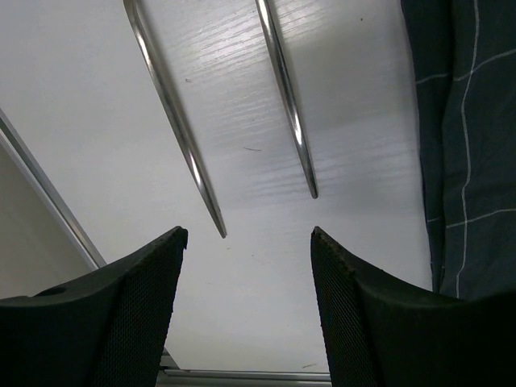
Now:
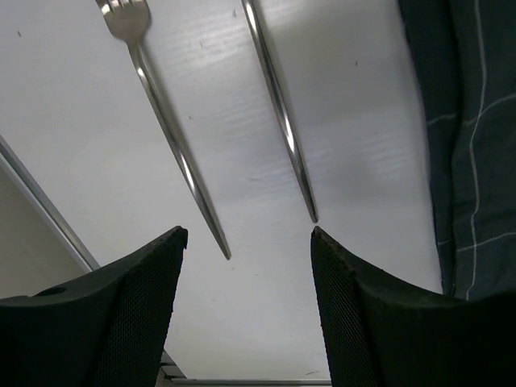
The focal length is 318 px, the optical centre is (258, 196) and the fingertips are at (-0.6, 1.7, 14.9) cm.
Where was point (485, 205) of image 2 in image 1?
[477, 177]
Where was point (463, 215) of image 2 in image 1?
[454, 187]
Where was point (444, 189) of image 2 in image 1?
[434, 159]
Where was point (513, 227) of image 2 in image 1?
[506, 203]
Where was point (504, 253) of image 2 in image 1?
[496, 233]
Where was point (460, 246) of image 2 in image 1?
[450, 222]
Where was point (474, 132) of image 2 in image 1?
[466, 92]
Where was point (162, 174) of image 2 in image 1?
[166, 166]
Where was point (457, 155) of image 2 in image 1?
[448, 116]
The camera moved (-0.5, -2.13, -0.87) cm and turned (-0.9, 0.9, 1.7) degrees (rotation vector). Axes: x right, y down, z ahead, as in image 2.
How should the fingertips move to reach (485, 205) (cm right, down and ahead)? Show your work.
Same point in image 1: (477, 177)
Lens distortion: small
Corrected for the turn = (477, 177) rotated by (0.9, -0.9, -1.7) degrees = (469, 166)
Shift in y = 166 - 205 = -39 px
Pixels from centre = 166 - 196 = -30 px
Depth = (focal length * move down - pixels from centre * move ahead) / shift = (318 * (-2.13) - (-30) * (-0.87)) / (-39) = (-677.34 - 26.1) / (-39) = -703.44 / (-39) = 18.0 cm
Right of the camera: about 13.1 cm
Down from the camera: about 0.5 cm
From the fingertips = (right, down, depth) - fingertips = (13.1, 0.5, 18.0) - (-0.6, 1.7, 14.9) = (13.7, -1.2, 3.1) cm
Between the fingers? no
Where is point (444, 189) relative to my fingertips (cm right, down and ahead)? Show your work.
Same point in image 1: (434, 159)
Lens distortion: small
Corrected for the turn = (434, 159) rotated by (0.9, -0.9, -1.7) degrees = (427, 149)
Shift in y = 149 - 189 = -40 px
Pixels from centre = 149 - 196 = -47 px
Depth = (focal length * move down - pixels from centre * move ahead) / shift = (318 * (-2.13) - (-47) * (-0.87)) / (-40) = (-677.34 - 40.89) / (-40) = -718.23 / (-40) = 18.0 cm
Right of the camera = (x - centre x) * depth / focal length = (444 - 258) * 18.0 / 318 = 10.5 cm
Down from the camera = (y - centre y) * depth / focal length = (189 - 196) * 18.0 / 318 = -0.4 cm
From the fingertips = (right, down, depth) - fingertips = (10.5, -0.4, 18.0) - (-0.6, 1.7, 14.9) = (11.1, -2.1, 3.1) cm
Between the fingers? no
